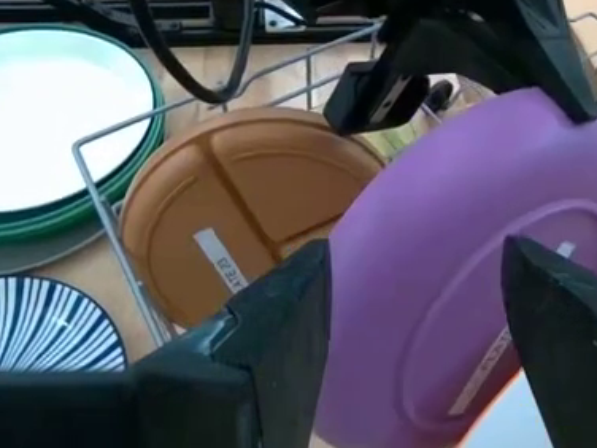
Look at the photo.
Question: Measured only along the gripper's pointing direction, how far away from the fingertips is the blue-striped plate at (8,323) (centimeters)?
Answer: 24.7

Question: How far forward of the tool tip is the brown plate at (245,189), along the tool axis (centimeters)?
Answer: 18.6

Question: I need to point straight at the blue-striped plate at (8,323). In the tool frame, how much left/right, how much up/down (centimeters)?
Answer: 29.8 left and 19.6 down

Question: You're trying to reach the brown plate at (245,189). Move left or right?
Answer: left

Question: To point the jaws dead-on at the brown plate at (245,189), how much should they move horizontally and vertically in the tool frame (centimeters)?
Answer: 8.2 left and 5.6 down

